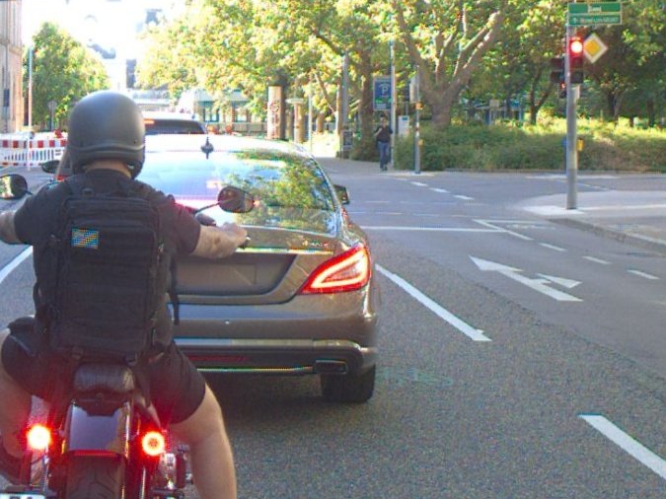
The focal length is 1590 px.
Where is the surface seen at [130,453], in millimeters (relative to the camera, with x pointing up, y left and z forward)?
(-514, 537, 4242)

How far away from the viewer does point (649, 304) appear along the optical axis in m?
14.7

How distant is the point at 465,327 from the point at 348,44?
188 feet

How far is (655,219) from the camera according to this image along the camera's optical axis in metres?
26.2

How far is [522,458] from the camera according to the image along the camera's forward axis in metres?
7.64

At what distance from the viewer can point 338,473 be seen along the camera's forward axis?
24.5 feet

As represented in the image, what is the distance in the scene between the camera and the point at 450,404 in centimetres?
902

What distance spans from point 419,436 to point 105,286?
359 cm

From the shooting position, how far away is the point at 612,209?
30.3 metres

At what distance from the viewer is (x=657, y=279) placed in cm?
1721

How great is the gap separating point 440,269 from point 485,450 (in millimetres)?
9667

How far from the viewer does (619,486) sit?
716cm

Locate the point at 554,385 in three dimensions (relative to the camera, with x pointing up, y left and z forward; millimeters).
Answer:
(-772, -1323, 9881)

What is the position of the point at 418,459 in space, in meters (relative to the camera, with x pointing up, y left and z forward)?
(-0.93, -0.40, 7.62)

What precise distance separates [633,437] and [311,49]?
66.8 m

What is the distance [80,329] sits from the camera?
487cm
